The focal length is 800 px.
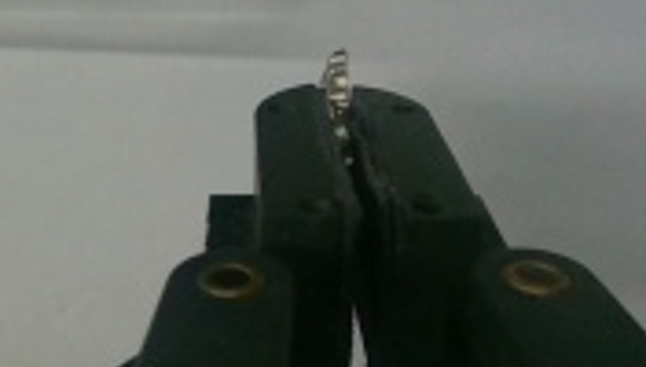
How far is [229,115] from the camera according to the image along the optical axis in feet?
0.605

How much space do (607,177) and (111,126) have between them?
0.116m

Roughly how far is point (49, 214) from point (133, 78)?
0.040m

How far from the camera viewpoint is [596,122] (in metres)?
0.152

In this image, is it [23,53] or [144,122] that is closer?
[144,122]

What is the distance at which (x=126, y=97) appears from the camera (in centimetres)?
19.9

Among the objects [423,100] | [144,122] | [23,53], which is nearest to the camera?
[423,100]

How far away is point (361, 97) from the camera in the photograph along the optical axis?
0.110 meters

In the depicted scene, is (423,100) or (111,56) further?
(111,56)

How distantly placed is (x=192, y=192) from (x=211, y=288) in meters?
0.112

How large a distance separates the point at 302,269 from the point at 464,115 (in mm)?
92

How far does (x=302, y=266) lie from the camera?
0.078 metres

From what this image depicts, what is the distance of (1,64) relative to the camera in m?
0.221

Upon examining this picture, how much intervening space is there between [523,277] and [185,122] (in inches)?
5.04

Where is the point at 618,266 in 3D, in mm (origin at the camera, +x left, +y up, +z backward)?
(-51, -14, -144)

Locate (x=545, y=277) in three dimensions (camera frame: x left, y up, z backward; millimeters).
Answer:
(-20, -8, -74)

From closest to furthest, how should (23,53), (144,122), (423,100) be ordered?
(423,100), (144,122), (23,53)

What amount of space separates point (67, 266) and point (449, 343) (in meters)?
0.132

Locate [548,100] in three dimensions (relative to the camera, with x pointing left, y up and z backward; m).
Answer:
(-0.043, 0.016, -0.157)

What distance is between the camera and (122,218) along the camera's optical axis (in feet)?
0.615

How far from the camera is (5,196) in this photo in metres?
0.205

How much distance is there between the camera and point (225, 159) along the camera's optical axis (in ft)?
0.595
